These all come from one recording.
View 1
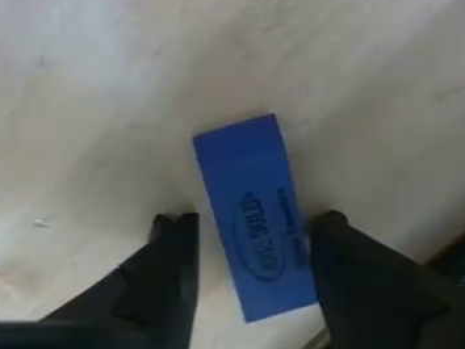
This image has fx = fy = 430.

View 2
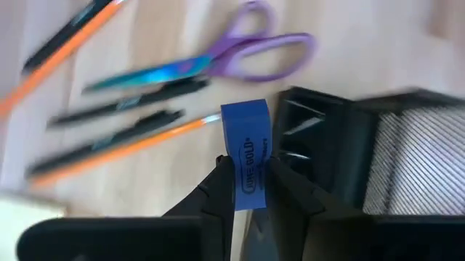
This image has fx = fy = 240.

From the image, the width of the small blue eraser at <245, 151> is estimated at 1.7 centimetres.
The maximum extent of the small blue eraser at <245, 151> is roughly 4.9 centimetres.
